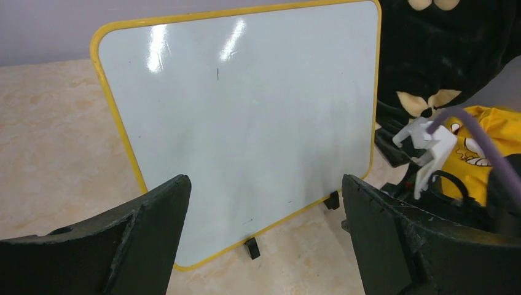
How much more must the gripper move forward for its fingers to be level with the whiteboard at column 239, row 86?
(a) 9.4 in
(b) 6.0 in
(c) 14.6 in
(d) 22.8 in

(b) 6.0 in

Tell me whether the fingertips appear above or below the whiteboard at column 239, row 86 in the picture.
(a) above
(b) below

(b) below

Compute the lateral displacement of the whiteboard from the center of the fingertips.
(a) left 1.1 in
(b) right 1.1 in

(a) left 1.1 in

